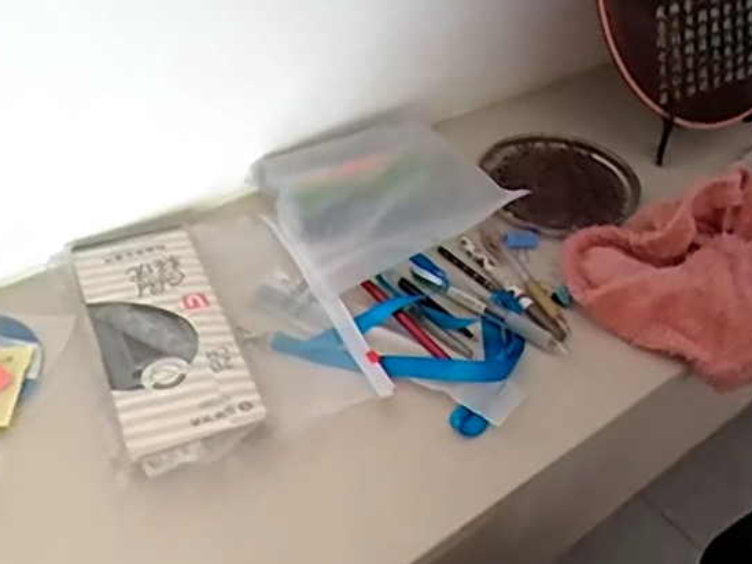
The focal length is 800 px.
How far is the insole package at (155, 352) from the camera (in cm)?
53.9
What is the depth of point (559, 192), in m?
0.72
